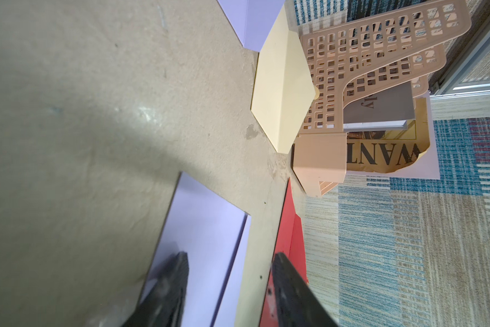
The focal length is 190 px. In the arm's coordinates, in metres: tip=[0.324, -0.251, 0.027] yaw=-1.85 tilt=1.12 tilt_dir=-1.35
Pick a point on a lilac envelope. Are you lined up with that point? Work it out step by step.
Lilac envelope: pixel (252, 12)
Spot straight below the gripper: (201, 251)
Error right in the image ≈ 0.074 m
Error up in the image ≈ 0.169 m
Image right, in the arm's axes = (cos(yaw), sin(yaw)) = (cos(-1.85), sin(-1.85)) = (-0.276, -0.961)
Image up, in the arm's axes = (-sin(yaw), cos(yaw)) = (0.961, -0.276)
Move = error right × image right + error up × image up = 0.074 × (-0.276, -0.961) + 0.169 × (0.961, -0.276) = (0.142, -0.118) m
Goal = tip + move = (0.324, -0.251) + (0.142, -0.118) = (0.466, -0.369) m
Distance to move = √(0.142² + (-0.118)²) = 0.185 m
Lined up (within 0.02 m)? 0.185 ≥ 0.02, so no
